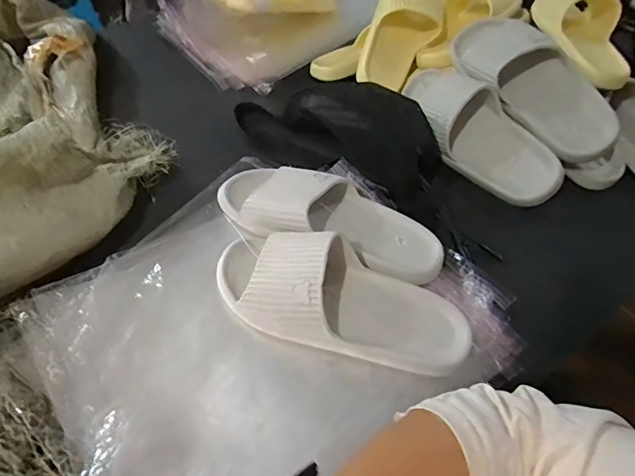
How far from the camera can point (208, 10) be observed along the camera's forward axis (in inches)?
36.29

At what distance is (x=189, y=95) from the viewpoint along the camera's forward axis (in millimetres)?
780

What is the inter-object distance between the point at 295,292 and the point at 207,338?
0.111 m

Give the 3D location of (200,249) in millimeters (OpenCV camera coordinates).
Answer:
(-140, 14, 520)

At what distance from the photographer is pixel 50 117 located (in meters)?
0.508

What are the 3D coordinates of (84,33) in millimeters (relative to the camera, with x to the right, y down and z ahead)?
(-417, -366, 763)

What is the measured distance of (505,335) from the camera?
1.571ft

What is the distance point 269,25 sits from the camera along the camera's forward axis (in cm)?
91.1

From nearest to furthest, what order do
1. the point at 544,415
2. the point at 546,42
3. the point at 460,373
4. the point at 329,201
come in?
the point at 544,415 → the point at 460,373 → the point at 329,201 → the point at 546,42

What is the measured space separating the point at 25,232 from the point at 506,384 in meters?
0.530

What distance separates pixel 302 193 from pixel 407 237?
5.56 inches

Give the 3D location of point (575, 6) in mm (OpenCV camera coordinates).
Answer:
(435, -391, 766)

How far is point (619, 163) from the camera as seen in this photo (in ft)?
2.130

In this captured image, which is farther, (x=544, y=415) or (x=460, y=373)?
(x=460, y=373)

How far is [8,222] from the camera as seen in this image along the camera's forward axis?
46.6 centimetres

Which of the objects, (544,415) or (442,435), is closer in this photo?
(442,435)

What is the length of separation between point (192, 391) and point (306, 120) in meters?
0.422

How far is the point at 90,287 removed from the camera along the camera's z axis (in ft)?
1.501

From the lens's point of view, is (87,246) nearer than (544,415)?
No

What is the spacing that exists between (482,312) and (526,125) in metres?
0.299

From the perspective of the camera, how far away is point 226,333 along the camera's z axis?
46.9 cm

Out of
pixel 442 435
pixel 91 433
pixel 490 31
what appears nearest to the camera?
pixel 442 435

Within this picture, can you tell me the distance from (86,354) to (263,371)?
0.176 m
